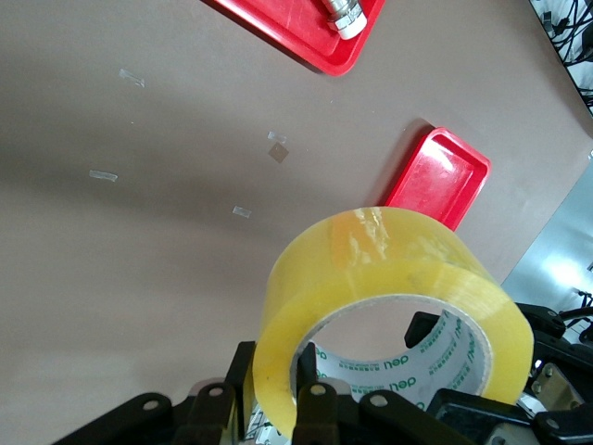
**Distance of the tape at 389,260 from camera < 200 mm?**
yes

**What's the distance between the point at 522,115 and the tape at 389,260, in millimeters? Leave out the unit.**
936

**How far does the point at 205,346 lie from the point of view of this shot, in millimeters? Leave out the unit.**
704

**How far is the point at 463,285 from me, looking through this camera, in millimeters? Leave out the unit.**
124

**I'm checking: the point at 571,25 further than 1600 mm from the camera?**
no

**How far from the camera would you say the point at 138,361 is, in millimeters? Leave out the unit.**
638

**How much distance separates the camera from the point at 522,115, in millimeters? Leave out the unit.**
859

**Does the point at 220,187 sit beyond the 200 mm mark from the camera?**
yes

